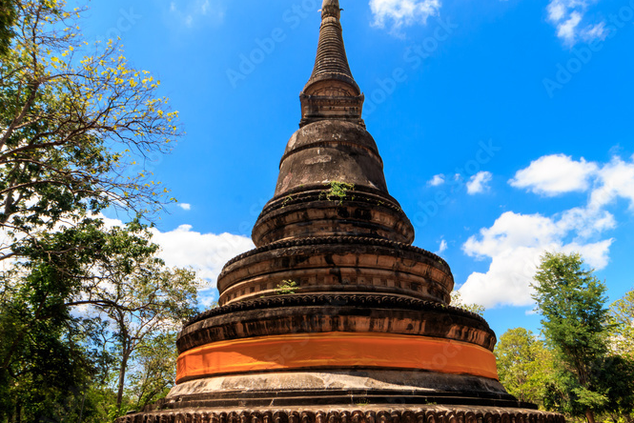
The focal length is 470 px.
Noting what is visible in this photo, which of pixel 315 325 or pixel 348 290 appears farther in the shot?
pixel 348 290

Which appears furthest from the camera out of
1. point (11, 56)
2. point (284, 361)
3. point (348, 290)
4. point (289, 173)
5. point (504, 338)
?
point (504, 338)

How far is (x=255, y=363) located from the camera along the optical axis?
12.1m

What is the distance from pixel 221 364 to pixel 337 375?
11.2 ft

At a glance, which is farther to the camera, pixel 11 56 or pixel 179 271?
pixel 179 271

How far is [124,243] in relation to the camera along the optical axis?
21.2 meters

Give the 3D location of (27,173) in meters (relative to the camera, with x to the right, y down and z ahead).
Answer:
(-8.48, -1.09, 14.27)

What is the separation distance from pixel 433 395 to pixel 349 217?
7.44m

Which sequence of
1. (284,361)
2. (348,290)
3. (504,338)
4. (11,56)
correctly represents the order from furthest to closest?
(504,338) > (348,290) > (284,361) > (11,56)

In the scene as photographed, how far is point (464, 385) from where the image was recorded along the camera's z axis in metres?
12.3

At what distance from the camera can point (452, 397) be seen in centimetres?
1140

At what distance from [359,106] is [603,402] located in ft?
58.7

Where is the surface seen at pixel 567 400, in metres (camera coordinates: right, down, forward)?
(12.13, 9.13, 22.02)

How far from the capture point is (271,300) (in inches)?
493

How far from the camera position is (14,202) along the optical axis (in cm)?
2254

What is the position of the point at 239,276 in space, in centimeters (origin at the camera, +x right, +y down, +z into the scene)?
(-258, 221, 1600)

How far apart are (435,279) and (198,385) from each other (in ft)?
27.3

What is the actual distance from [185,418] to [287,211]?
825 centimetres

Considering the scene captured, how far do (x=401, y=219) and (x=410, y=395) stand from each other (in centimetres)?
847

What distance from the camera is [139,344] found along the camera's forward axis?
2715cm

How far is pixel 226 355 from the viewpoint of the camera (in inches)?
499

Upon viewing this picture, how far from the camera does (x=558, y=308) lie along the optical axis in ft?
73.0

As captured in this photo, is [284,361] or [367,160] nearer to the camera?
[284,361]
